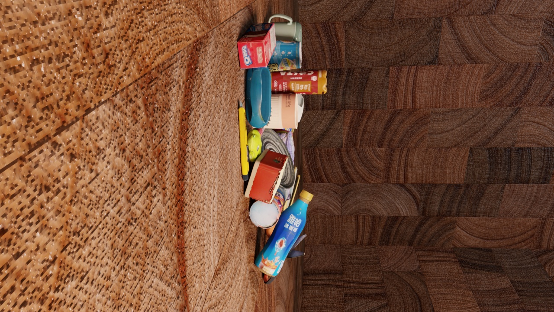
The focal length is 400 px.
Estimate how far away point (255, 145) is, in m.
0.856
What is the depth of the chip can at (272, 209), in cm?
99.1
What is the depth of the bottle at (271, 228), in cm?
119.5
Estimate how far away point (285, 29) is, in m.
1.091
